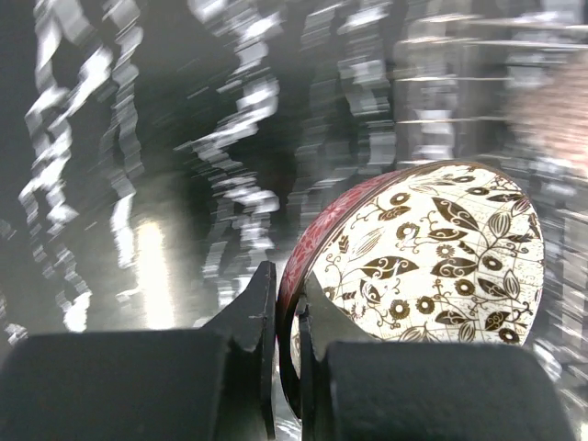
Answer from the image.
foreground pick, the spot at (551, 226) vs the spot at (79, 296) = spot at (79, 296)
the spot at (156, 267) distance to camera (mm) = 251
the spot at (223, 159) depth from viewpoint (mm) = 252
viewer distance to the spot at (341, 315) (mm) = 89
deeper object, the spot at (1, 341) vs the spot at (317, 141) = spot at (317, 141)
